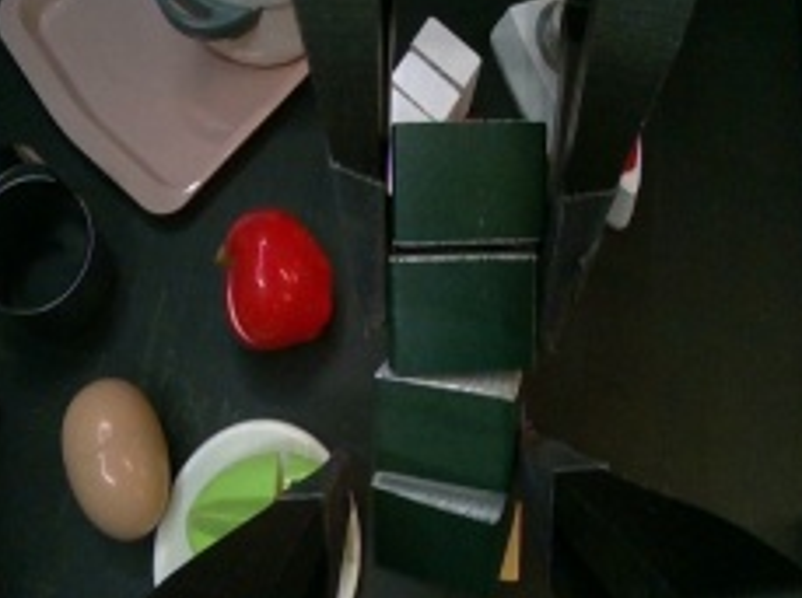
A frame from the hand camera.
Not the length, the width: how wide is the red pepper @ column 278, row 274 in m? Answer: 0.052
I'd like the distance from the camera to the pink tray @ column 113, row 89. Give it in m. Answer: 0.323
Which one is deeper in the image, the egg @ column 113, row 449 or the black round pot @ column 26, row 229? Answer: black round pot
